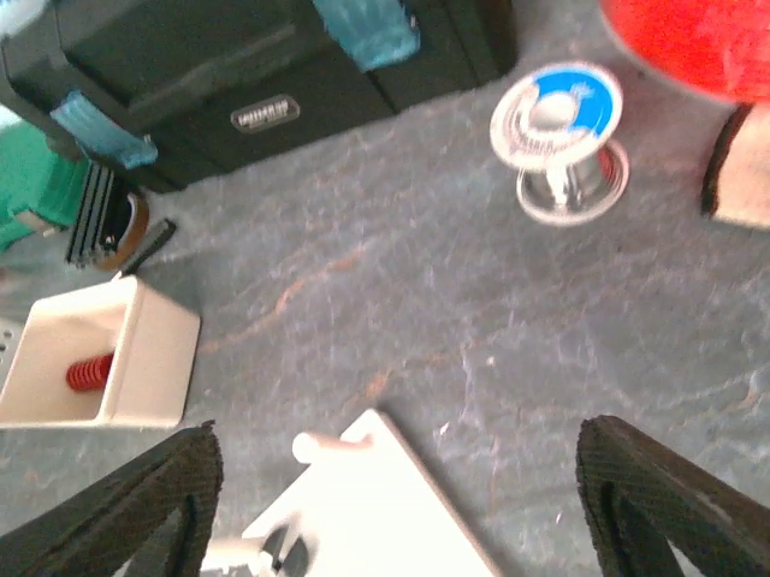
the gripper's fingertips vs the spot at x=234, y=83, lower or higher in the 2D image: Lower.
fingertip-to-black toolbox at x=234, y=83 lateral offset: 4.3 inches left.
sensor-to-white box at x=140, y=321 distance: 13.4 inches.
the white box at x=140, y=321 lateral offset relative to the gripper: 7.2 inches left.
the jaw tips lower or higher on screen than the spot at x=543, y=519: Higher.
